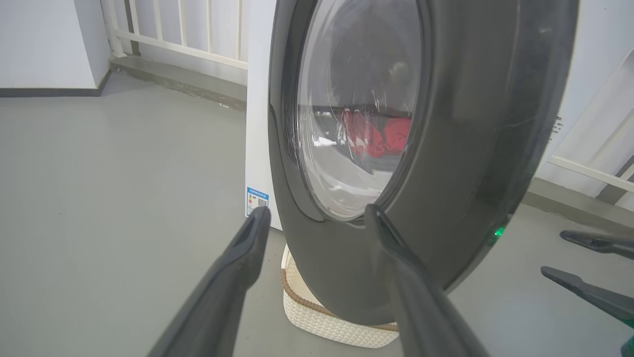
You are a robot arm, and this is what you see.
From the viewpoint of this shot, is the white railing at 179,30 under 300 centimetres away? Reply YES or NO. YES
Which one is closer to the lens, the point at 55,311 or the point at 169,146, in this image? point at 55,311
Which one is farther, camera-wise: the point at 145,65 or the point at 90,38? point at 145,65
Report the depth value at the point at 222,182. Answer in centimetres. Round it. Number only. 83
Tell me how far into the scene the point at 545,318 sits, measured from the camera. Answer in centimetres. Round it. Number only. 61
From this vantage point, how far off is the point at 569,212? Answer in centimetres. Round it. Number only. 108
